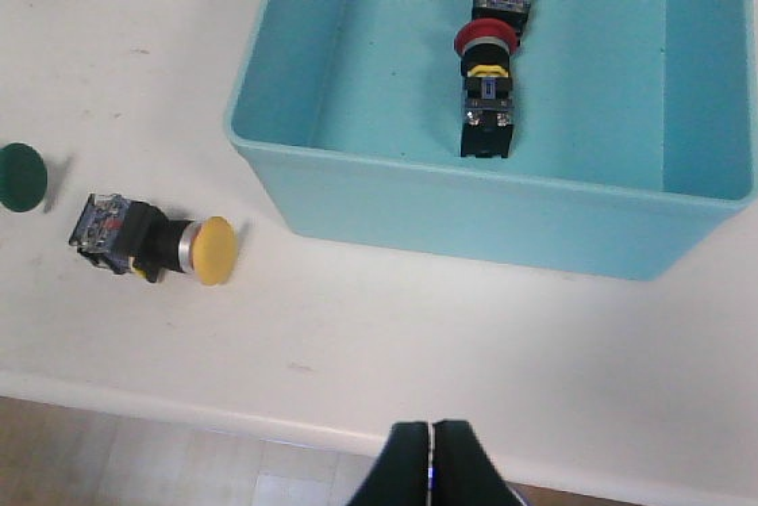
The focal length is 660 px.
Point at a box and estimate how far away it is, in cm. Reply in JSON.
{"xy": [635, 154], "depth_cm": 40.7}
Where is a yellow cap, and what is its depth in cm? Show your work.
Position in the image: (214, 246)
Edge pixels: (214, 217), (214, 283)
Apparent size = 283 - 217 = 66 px
Actual size ≈ 3.6 cm
Depth = focal length * actual size / apparent size = 660 * 3.6 / 66 = 36.0 cm
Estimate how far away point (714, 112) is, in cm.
34.0
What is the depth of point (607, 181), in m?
0.40
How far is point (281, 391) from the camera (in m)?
0.36
